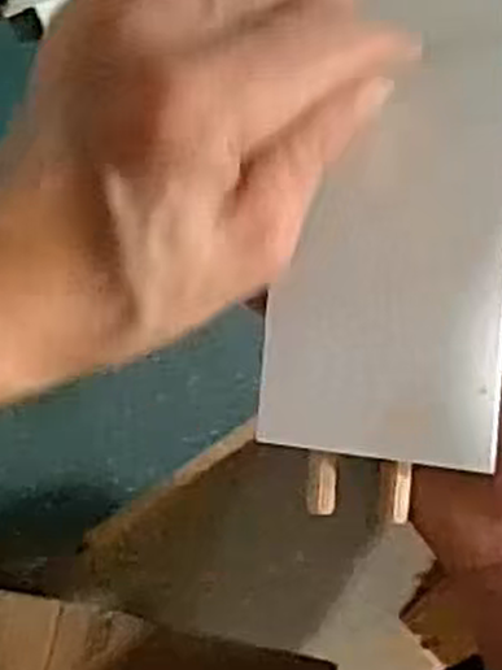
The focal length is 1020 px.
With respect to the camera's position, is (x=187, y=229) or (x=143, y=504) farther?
(x=143, y=504)

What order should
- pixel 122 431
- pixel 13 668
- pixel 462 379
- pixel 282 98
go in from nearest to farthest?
pixel 282 98 → pixel 462 379 → pixel 13 668 → pixel 122 431

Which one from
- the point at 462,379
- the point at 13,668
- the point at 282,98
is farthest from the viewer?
the point at 13,668

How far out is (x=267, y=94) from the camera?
219 millimetres

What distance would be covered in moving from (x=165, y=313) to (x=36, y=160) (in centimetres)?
4.7

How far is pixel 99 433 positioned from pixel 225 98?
0.441 metres

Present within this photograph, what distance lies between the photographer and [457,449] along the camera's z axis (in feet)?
0.926

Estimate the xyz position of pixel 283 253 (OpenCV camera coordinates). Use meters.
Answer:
(0.008, -0.020, 0.252)

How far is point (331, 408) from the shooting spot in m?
0.291

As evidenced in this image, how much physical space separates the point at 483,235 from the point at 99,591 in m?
0.445

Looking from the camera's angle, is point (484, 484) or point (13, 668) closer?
point (484, 484)

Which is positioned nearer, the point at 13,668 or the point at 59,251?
the point at 59,251

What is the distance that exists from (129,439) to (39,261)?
40.8cm

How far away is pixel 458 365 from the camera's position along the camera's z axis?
0.282 m

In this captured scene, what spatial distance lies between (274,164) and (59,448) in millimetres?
410

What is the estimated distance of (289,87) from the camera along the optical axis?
0.222m

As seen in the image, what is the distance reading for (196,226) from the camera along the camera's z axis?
23.1cm

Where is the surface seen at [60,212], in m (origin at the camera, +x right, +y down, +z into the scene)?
(-0.044, -0.028, 0.229)

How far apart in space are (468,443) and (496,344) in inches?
1.08

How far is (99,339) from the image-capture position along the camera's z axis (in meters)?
0.241

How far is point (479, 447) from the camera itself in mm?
280

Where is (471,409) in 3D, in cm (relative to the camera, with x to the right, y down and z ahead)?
(5.9, 1.9, 28.1)

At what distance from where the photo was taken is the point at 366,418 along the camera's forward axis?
0.290 meters
